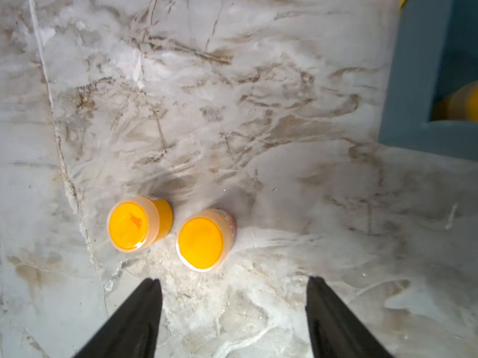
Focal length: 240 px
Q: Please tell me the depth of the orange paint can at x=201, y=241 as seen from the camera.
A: 14.5 cm
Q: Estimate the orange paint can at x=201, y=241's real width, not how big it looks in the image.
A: 3.3 cm
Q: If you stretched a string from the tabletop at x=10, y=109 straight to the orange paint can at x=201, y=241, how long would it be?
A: 23.3 cm
